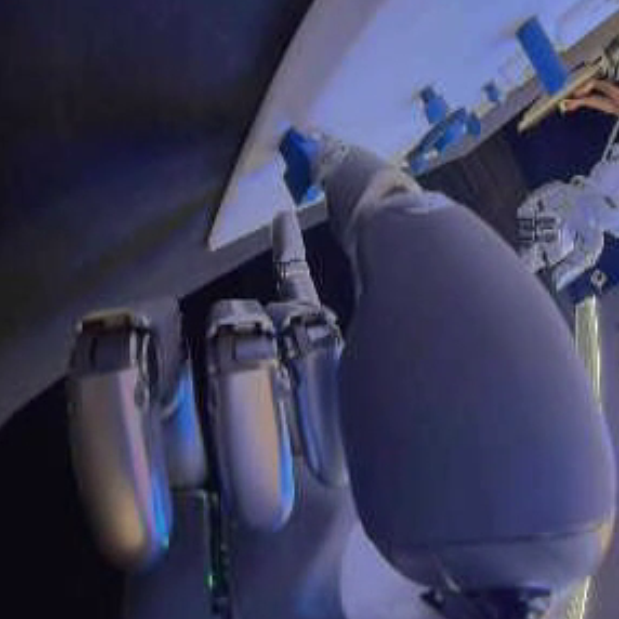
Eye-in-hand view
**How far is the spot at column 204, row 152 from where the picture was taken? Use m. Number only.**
0.112

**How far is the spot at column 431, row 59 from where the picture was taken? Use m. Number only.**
0.106

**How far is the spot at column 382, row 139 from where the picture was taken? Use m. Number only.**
0.182

